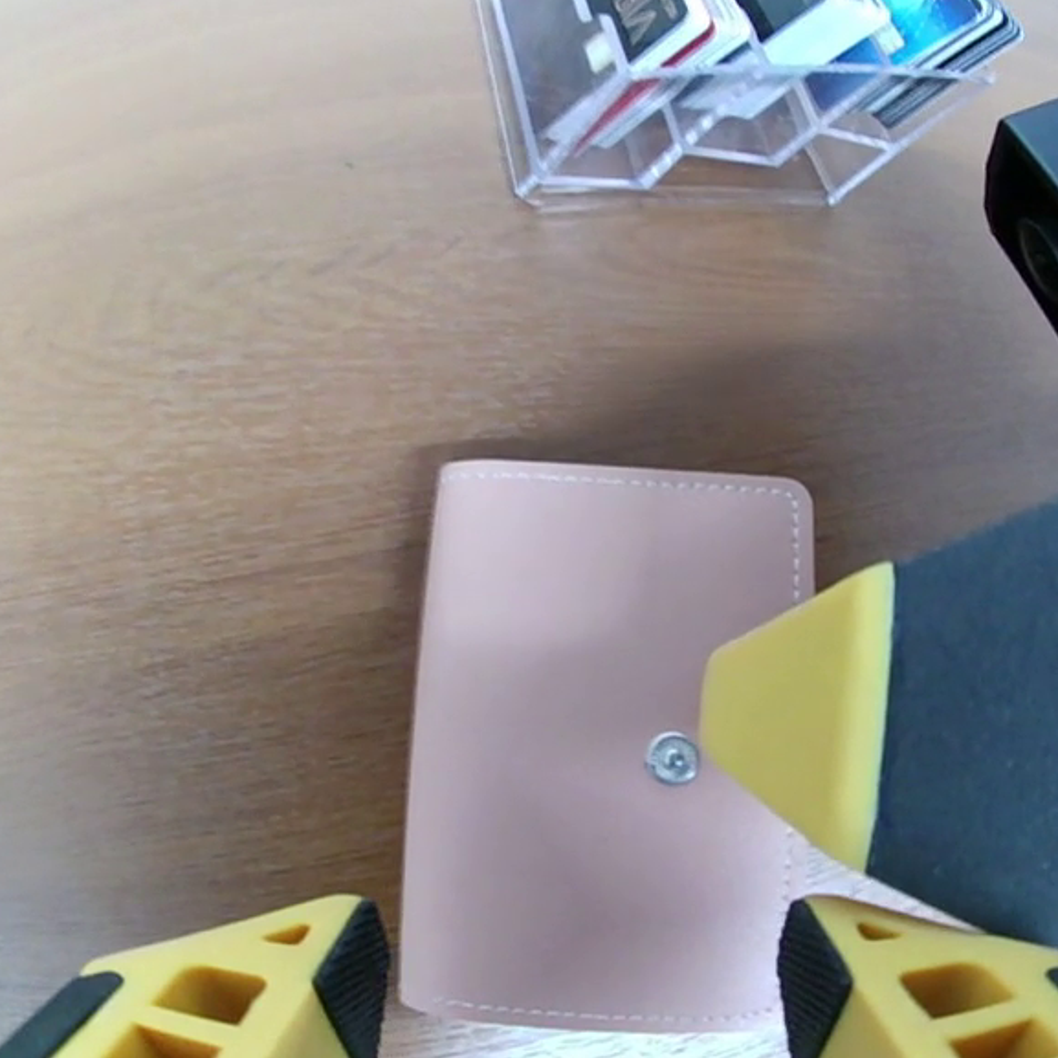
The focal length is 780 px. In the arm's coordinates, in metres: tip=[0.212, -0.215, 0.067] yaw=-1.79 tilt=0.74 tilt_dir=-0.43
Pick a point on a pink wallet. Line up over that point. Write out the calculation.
Pink wallet: pixel (600, 884)
Going straight down, the gripper lands at: (571, 877)
Offset right in the image ≈ 0.004 m
Offset up in the image ≈ -0.001 m
Image right, in the arm's axes = (cos(yaw), sin(yaw)) = (cos(-1.79), sin(-1.79)) = (-0.217, -0.976)
Image up, in the arm's axes = (-sin(yaw), cos(yaw)) = (0.976, -0.217)
Move = offset right × image right + offset up × image up = 0.004 × (-0.217, -0.976) + (-0.001) × (0.976, -0.217) = (-0.002, -0.004) m
Goal = tip + move = (0.212, -0.215) + (-0.002, -0.004) = (0.210, -0.219) m
Distance to move = √((-0.002)² + (-0.004)²) = 0.004 m
Already lined up (within 0.02 m)? 0.004 < 0.02, so yes
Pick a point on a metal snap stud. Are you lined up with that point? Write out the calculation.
Metal snap stud: pixel (672, 760)
Going straight down, the gripper lands at: (571, 877)
Offset right in the image ≈ 0.016 m
Offset up in the image ≈ 0.020 m
Image right, in the arm's axes = (cos(yaw), sin(yaw)) = (cos(-1.79), sin(-1.79)) = (-0.217, -0.976)
Image up, in the arm's axes = (-sin(yaw), cos(yaw)) = (0.976, -0.217)
Move = offset right × image right + offset up × image up = 0.016 × (-0.217, -0.976) + 0.020 × (0.976, -0.217) = (0.016, -0.020) m
Goal = tip + move = (0.212, -0.215) + (0.016, -0.020) = (0.228, -0.235) m
Distance to move = √(0.016² + (-0.020)²) = 0.026 m
Lined up (within 0.02 m)? 0.026 ≥ 0.02, so no
